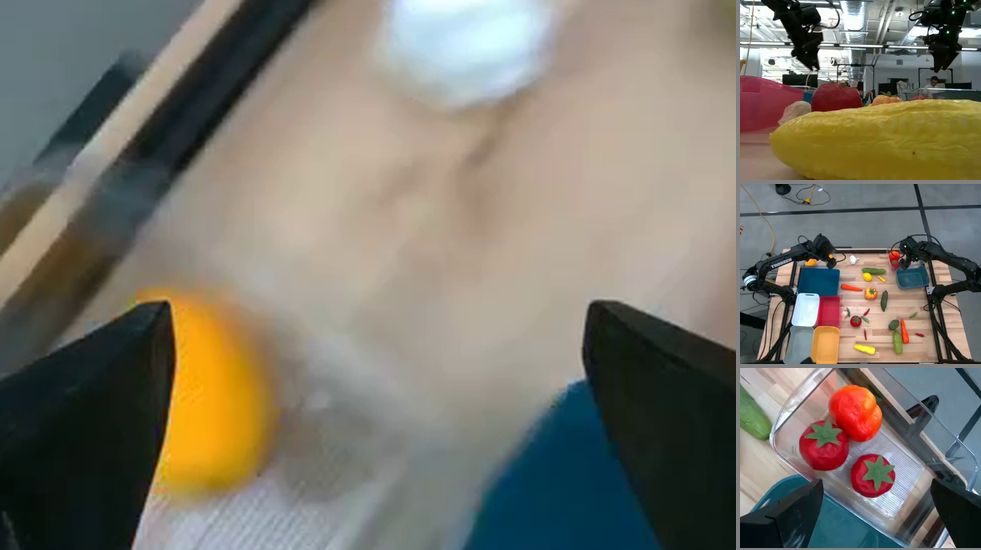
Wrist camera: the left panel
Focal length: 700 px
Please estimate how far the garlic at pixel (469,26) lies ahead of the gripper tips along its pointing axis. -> Roughly 0.168 m.
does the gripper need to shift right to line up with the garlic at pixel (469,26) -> yep
